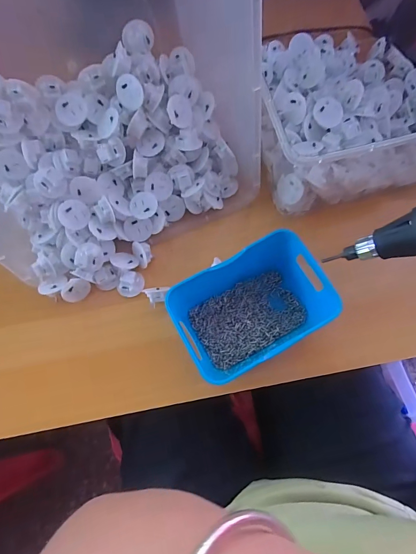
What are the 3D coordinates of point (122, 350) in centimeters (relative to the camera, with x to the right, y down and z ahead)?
(-11.5, 9.9, 44.6)

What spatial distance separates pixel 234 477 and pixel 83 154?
0.44 meters

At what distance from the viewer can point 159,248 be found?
416 millimetres

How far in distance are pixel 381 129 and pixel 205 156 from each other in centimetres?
21.8

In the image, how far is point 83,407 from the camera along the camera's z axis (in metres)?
0.41

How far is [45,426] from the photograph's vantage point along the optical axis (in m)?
0.38

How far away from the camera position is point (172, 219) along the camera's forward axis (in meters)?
0.42

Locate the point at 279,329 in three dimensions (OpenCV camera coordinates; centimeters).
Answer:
(7.9, 5.9, 37.0)

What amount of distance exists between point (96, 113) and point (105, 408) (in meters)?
0.35

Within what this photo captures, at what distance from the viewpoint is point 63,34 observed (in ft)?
1.48

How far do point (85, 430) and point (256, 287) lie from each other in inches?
25.17

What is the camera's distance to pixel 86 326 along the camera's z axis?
435 mm

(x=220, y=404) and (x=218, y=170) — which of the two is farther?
(x=220, y=404)

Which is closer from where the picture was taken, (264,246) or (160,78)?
(264,246)

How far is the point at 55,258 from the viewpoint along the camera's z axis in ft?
1.31

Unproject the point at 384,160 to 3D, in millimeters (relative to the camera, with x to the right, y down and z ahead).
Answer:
(210, -138, 397)

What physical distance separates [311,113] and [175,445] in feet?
1.43

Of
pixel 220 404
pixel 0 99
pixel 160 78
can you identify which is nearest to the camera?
pixel 0 99

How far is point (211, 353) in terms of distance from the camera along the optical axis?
35.9cm

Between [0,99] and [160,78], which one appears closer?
[0,99]

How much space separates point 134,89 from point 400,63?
40.9cm

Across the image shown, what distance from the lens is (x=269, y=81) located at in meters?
0.47

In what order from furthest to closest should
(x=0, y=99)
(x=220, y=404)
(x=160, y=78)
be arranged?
1. (x=220, y=404)
2. (x=160, y=78)
3. (x=0, y=99)
